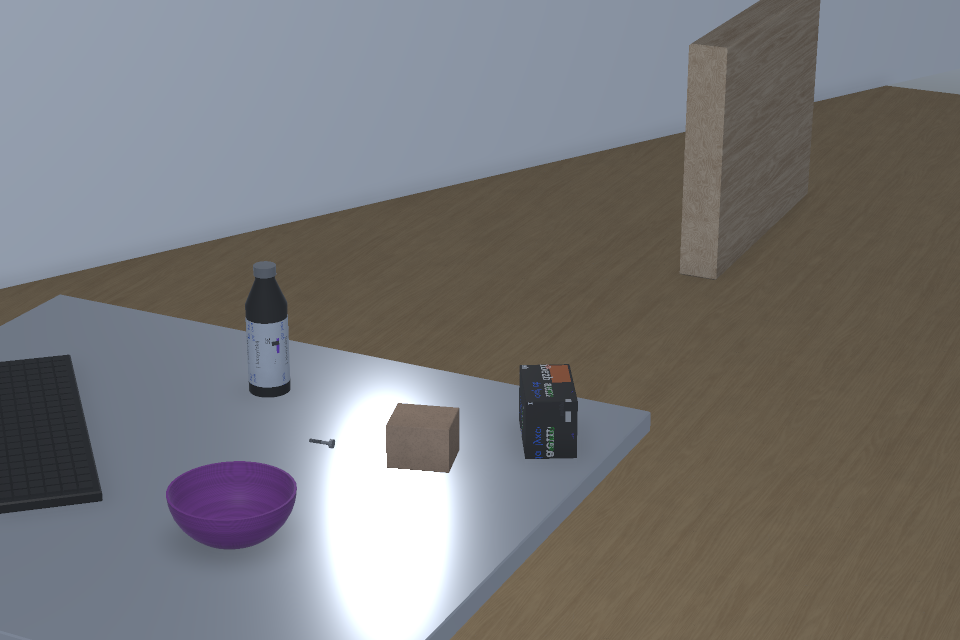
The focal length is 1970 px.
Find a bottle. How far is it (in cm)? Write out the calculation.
Position in the image: (267, 334)
Opposite edges: (264, 261), (270, 397)
Span in pixels = √((270 - 264)² + (397 - 261)²) = 136 px
Physical span ≈ 18.6 cm
Distance = focal length × physical span / span in pixels = 1970 × 18.6 / 136 = 269.4 cm
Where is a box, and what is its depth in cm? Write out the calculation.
Position in the image: (422, 437)
Opposite edges: (386, 435), (459, 440)
Span in pixels = √((459 - 386)² + (440 - 435)²) = 73 px
Physical span ≈ 9.2 cm
Distance = focal length × physical span / span in pixels = 1970 × 9.2 / 73 = 248.3 cm
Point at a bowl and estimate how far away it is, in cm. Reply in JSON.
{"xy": [232, 501], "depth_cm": 232.0}
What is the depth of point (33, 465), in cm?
240.8
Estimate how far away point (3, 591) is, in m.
2.159
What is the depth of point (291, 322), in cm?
470.4
